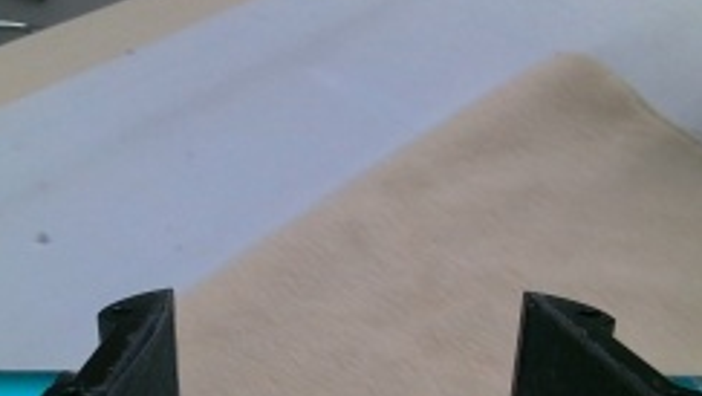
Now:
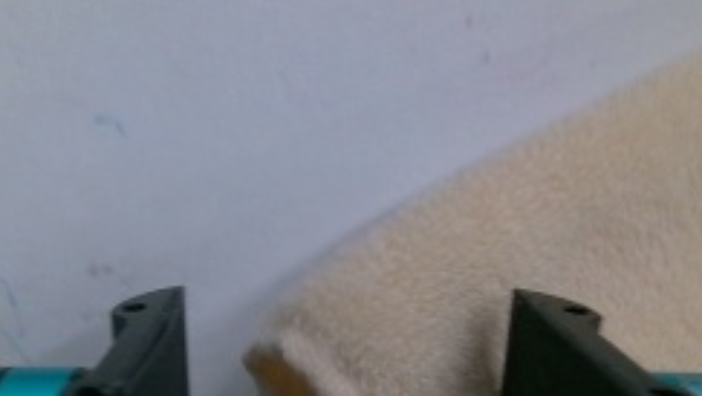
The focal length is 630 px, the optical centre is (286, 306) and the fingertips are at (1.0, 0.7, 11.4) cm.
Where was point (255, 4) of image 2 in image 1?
[38, 250]
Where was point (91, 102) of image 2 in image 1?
out of view
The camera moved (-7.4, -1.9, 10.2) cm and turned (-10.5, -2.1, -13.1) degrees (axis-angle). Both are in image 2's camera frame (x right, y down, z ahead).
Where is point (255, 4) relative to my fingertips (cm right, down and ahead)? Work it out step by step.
In image 1: (38, 250)
Lens distortion: small
Without the rotation = (38, 250) rotated by (10.5, 2.1, 13.1) degrees = (87, 78)
Disparity in x = 87 - 255 = -168 px
Pixels from centre = 87 - 286 = -199 px
Depth = (focal length × move right - pixels from centre × move ahead) / disparity = (630 × (-7.4) - (-199) × 10.2) / (-168) = (-4662 - (-2029.8)) / (-168) = -2632.2 / (-168) = 15.7 cm
Right of the camera = (x - centre x) × depth / focal length = (255 - 286) × 15.7 / 630 = -0.8 cm
Down from the camera = (y - centre y) × depth / focal length = (4 - 306) × 15.7 / 630 = -7.5 cm
From the fingertips = (right, down, depth) - fingertips = (-0.8, -7.5, 15.7) - (1.0, 0.7, 11.4) = (-1.8, -8.2, 4.3) cm
Between the fingers? no
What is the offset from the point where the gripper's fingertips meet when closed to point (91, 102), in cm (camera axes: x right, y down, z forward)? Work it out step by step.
In image 1: out of view, so can't triangulate
Depth by eye ≈ 13.1 cm
Right of the camera = (x - centre x) × depth / focal length = (91 - 286) × 13.1 / 630 = -4.1 cm
Down from the camera = (y - centre y) × depth / focal length = (102 - 306) × 13.1 / 630 = -4.2 cm
From the fingertips = (right, down, depth) - fingertips = (-4.1, -4.2, 13.1) - (1.0, 0.7, 11.4) = (-5.1, -4.9, 1.7) cm
Between the fingers? no
